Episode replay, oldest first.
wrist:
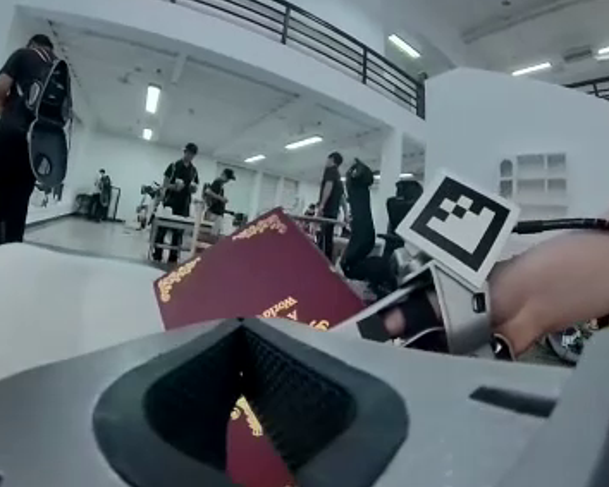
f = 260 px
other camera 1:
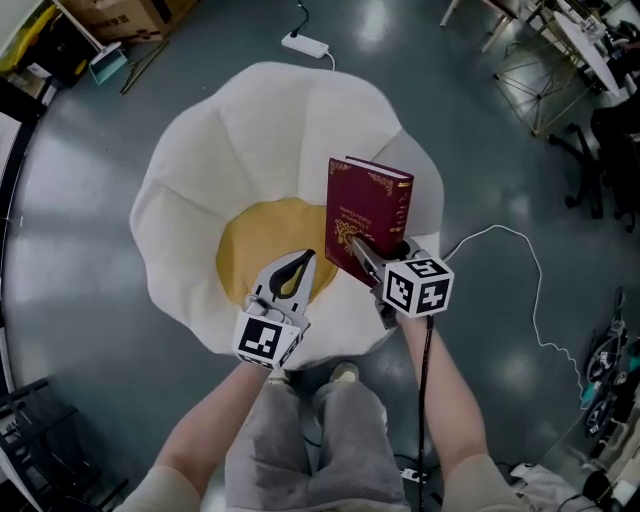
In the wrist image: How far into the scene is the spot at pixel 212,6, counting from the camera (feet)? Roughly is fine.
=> Roughly 7 ft from the viewpoint.
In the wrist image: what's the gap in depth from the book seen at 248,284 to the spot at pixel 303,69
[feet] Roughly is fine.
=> Estimated 9 ft.
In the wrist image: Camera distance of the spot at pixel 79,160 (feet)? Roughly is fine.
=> It's roughly 16 ft from the lens.
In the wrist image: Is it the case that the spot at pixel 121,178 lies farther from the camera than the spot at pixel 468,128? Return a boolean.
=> True
